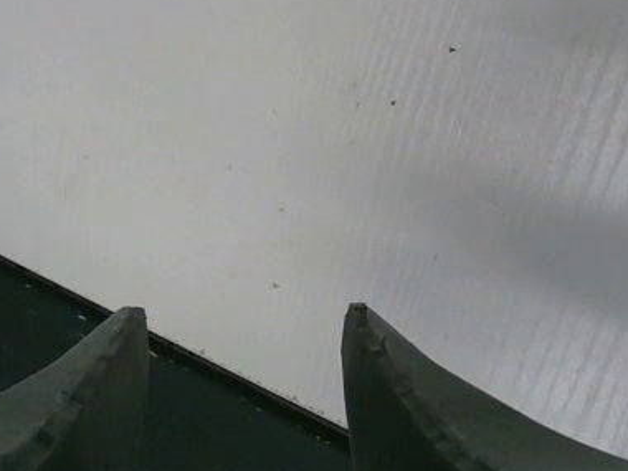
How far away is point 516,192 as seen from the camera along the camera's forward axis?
22.6 centimetres

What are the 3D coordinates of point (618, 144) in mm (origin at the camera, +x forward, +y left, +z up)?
(211, -87, 26)

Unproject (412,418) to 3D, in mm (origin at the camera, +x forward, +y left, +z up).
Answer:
(88, -12, -22)

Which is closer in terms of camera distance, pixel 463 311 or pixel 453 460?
pixel 453 460

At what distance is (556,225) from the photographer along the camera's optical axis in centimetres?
22.2

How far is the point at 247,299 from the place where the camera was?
280 mm

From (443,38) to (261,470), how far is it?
0.580ft

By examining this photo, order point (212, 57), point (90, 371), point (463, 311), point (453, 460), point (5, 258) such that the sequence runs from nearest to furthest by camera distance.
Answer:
point (453, 460), point (90, 371), point (463, 311), point (212, 57), point (5, 258)

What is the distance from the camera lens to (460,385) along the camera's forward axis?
0.101 metres

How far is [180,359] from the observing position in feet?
0.989

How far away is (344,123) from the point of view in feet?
0.826

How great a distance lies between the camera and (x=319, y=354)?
0.266 m

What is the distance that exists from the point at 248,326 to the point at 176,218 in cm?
5.4

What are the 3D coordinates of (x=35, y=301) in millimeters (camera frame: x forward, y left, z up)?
(344, 139, -33)

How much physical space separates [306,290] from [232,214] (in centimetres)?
4.3

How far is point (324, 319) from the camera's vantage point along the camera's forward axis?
0.264 m

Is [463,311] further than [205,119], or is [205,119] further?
[205,119]

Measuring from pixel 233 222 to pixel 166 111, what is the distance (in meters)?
0.055

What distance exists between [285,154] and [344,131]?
1.01 inches

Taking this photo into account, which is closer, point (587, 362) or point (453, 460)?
point (453, 460)

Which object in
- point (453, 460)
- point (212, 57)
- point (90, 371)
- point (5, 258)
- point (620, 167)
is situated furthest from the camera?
point (5, 258)

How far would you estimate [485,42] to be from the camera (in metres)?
0.226

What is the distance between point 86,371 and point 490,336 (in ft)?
0.530
